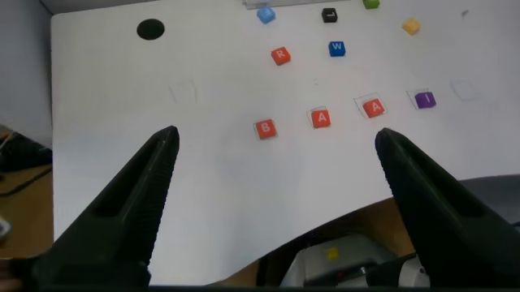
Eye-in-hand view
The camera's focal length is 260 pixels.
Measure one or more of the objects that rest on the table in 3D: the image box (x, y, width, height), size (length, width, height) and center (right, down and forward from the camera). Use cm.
1. red letter cube: [363, 99, 21, 19]; [3.3, 3.2, 1.5]; [22.8, -7.4, 53.2] cm
2. red letter cube: [271, 47, 20, 19]; [3.3, 3.2, 1.7]; [4.3, -18.6, 55.3] cm
3. blue letter cube: [329, 41, 17, 16]; [3.2, 3.0, 1.7]; [16.7, -21.0, 57.4] cm

